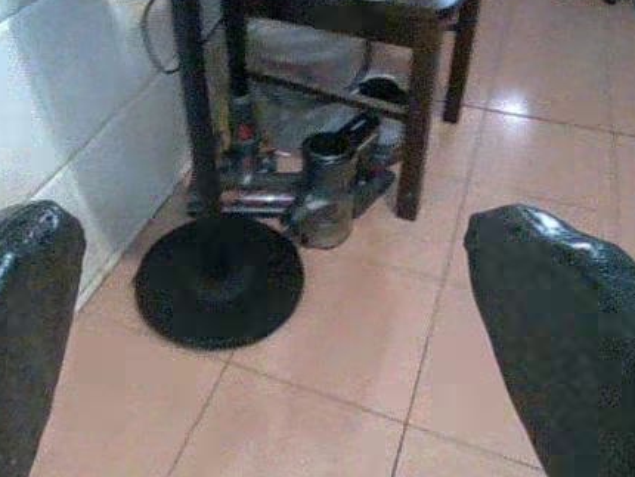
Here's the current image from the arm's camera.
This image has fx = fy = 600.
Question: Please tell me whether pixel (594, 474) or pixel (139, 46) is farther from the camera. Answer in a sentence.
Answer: Between pixel (139, 46) and pixel (594, 474), the one that lies farther from the camera is pixel (139, 46).

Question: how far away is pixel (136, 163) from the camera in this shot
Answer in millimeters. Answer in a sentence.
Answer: In camera coordinates, pixel (136, 163) has a depth of 1021 mm.

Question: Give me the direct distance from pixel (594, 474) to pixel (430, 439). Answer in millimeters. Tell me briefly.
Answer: Straight-line distance, pixel (594, 474) to pixel (430, 439): 835 mm.

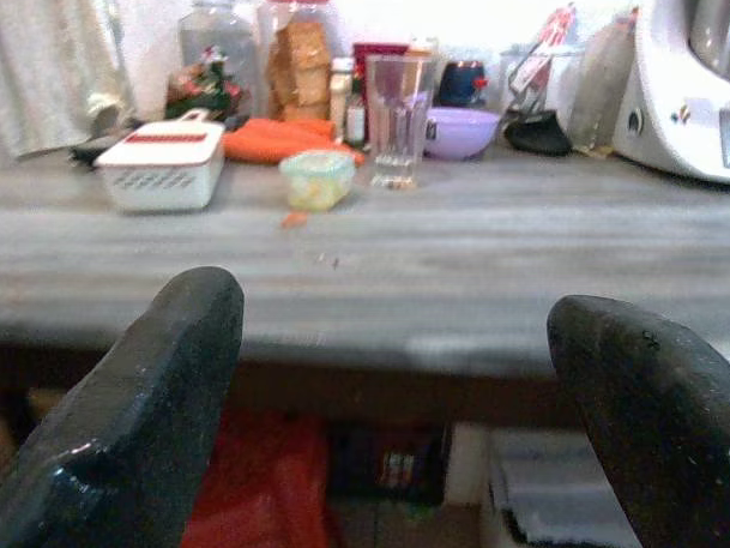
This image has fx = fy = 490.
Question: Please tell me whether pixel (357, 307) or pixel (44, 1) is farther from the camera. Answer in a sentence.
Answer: Between pixel (44, 1) and pixel (357, 307), the one that lies farther from the camera is pixel (44, 1).

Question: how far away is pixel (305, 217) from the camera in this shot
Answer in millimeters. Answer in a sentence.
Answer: In camera coordinates, pixel (305, 217) has a depth of 484 mm.

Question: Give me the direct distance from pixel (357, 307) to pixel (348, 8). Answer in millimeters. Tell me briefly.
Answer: Straight-line distance, pixel (357, 307) to pixel (348, 8): 692 mm.

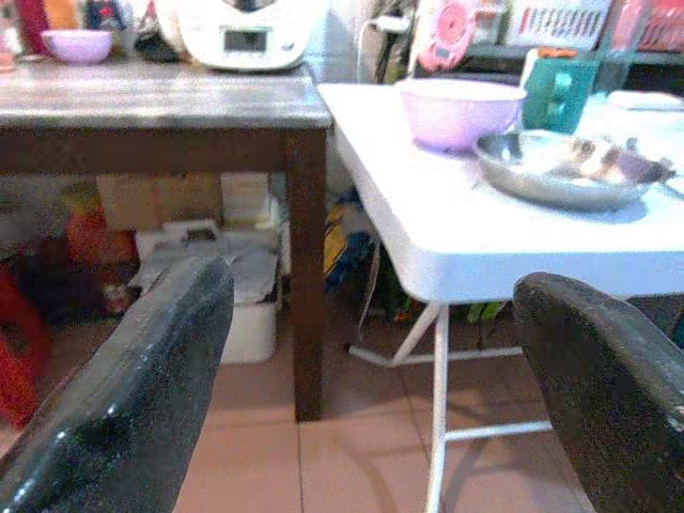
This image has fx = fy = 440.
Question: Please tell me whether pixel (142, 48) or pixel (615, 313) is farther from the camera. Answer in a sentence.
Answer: Between pixel (615, 313) and pixel (142, 48), the one that lies farther from the camera is pixel (142, 48).

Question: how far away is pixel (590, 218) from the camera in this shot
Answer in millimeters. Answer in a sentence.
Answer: In camera coordinates, pixel (590, 218) has a depth of 342 mm.

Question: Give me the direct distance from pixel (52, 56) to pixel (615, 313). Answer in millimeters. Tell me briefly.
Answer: Straight-line distance, pixel (52, 56) to pixel (615, 313): 1293 mm.

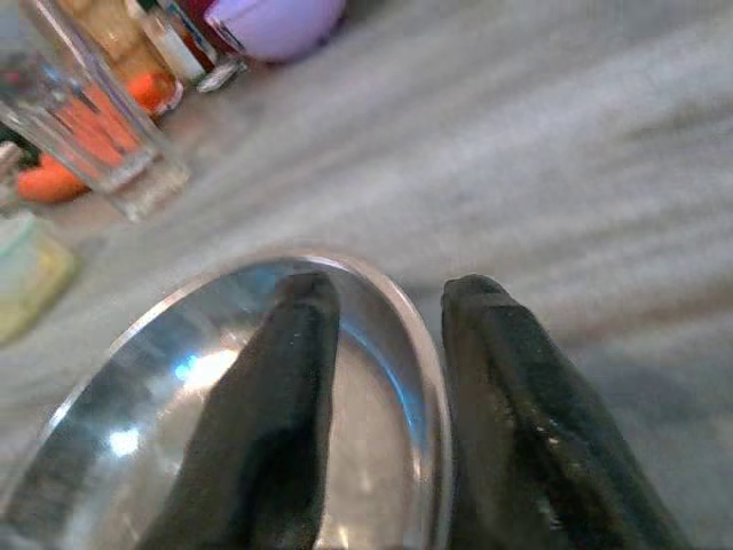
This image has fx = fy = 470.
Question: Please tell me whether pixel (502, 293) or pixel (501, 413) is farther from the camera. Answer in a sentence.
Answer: Between pixel (501, 413) and pixel (502, 293), the one that lies farther from the camera is pixel (502, 293).

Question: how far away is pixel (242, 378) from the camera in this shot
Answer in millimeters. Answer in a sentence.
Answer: In camera coordinates, pixel (242, 378) has a depth of 65 mm.

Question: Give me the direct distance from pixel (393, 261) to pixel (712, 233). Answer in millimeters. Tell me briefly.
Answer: Straight-line distance, pixel (393, 261) to pixel (712, 233): 93 mm.

